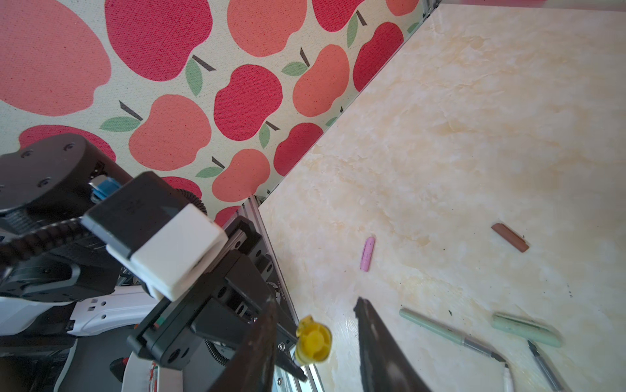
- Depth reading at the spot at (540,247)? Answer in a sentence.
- The range from the camera to the spot at (540,247) is 11.0 inches.
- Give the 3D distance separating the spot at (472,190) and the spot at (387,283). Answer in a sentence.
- Between the spot at (472,190) and the spot at (387,283), the distance is 7.6 inches.
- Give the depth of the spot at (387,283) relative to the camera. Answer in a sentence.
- The depth of the spot at (387,283) is 14.3 inches.
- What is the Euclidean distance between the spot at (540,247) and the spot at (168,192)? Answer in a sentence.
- The distance separating the spot at (540,247) and the spot at (168,192) is roughly 15.8 inches.
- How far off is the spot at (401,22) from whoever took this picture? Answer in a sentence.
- The depth of the spot at (401,22) is 24.0 inches.
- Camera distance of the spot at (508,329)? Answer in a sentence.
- From the viewpoint of this photo, the spot at (508,329) is 10.2 inches away.
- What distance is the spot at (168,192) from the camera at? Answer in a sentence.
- The distance from the camera to the spot at (168,192) comes out to 3.9 inches.
